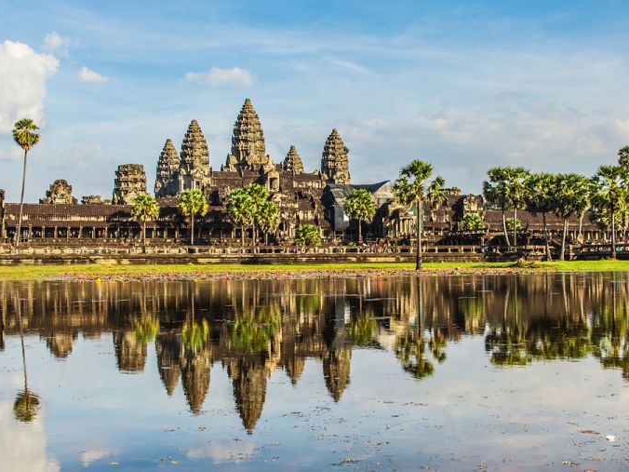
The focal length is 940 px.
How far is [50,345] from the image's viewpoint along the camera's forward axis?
29.7 metres

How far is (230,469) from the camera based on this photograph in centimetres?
1454

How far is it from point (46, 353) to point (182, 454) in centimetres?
1375

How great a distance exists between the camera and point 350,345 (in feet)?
94.4

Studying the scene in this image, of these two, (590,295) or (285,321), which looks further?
(590,295)

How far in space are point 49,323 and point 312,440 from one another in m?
22.9

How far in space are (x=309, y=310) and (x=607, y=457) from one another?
2730 cm

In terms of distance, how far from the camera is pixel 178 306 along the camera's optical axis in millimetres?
44133

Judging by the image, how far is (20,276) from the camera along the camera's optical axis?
78.1 m

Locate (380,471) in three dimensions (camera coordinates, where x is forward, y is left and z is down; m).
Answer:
(14.20, -1.00, 3.58)

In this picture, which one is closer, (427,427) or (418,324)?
(427,427)

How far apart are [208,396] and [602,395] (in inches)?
330

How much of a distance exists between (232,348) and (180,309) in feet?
49.3

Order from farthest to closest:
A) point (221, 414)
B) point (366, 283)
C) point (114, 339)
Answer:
point (366, 283)
point (114, 339)
point (221, 414)

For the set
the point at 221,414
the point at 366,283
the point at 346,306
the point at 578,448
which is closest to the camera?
the point at 578,448

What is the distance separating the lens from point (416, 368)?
2406cm

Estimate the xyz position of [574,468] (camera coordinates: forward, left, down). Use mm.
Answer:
(14068, -3935, 3521)

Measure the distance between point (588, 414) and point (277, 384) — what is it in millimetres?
7215

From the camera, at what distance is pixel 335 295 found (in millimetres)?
52675

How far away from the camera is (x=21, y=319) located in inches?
1510

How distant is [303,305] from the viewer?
44.3m

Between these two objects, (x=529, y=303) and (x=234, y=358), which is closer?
(x=234, y=358)

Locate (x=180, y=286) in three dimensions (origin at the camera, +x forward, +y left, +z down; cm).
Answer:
(6293, 893, 336)
